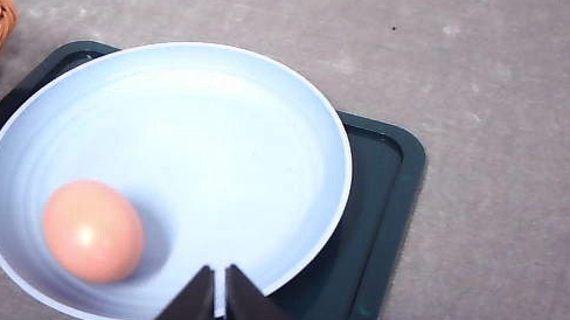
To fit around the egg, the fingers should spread 4.6 cm.
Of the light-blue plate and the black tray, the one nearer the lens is the black tray.
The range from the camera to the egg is 24.1 cm.
